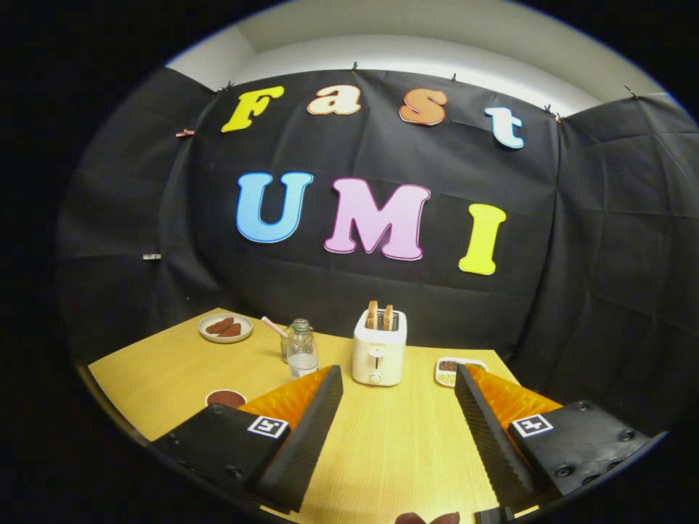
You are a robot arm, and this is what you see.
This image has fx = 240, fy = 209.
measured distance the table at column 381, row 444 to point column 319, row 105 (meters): 1.25
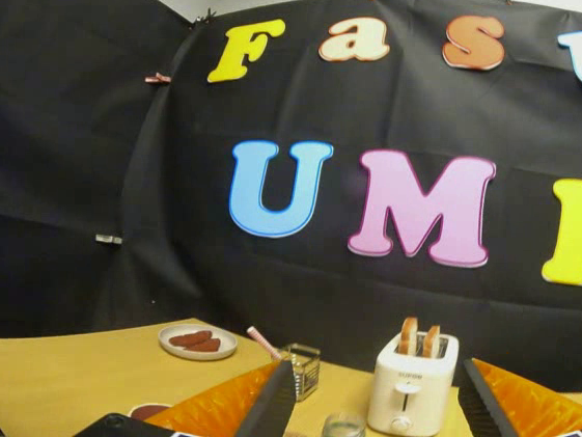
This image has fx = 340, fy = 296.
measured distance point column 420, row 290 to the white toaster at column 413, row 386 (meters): 0.37
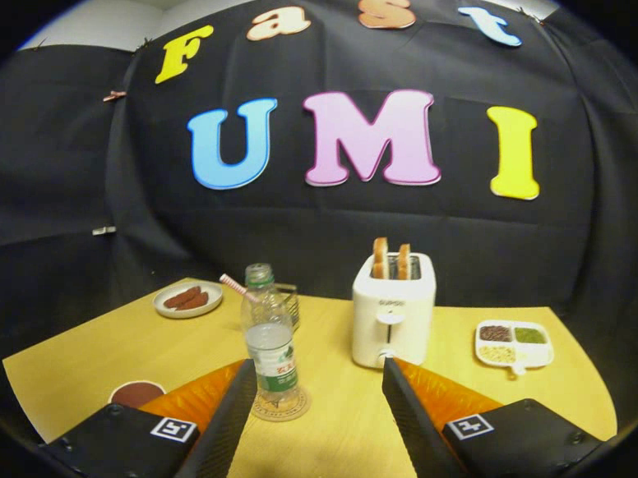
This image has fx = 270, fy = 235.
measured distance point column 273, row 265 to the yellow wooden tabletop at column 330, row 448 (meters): 0.63
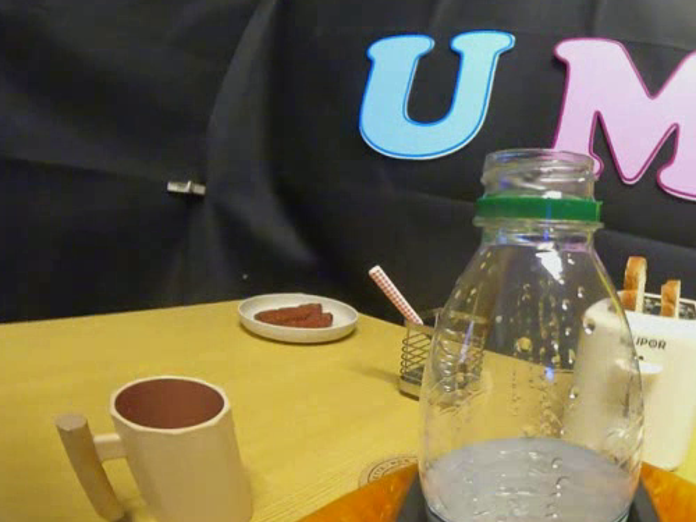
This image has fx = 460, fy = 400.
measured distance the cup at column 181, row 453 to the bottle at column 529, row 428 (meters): 0.23
